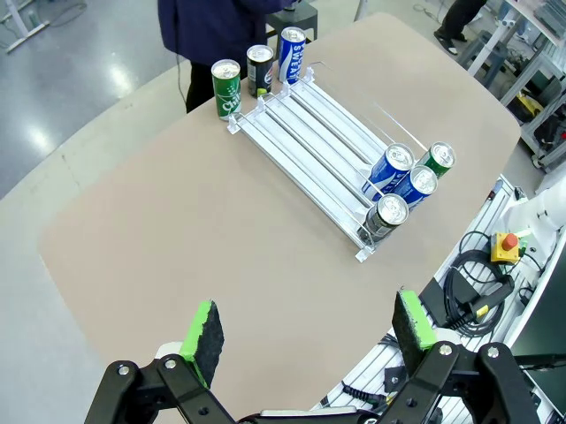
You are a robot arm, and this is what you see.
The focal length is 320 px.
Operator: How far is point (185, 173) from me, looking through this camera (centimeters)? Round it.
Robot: About 60 cm.
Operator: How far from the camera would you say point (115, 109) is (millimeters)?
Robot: About 1683 mm.
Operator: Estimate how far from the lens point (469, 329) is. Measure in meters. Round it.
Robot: About 0.68 m.
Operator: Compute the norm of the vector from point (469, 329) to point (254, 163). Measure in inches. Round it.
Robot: About 26 in.
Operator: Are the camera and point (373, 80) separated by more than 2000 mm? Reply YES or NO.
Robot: NO.
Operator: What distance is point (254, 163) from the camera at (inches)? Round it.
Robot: About 25 in.
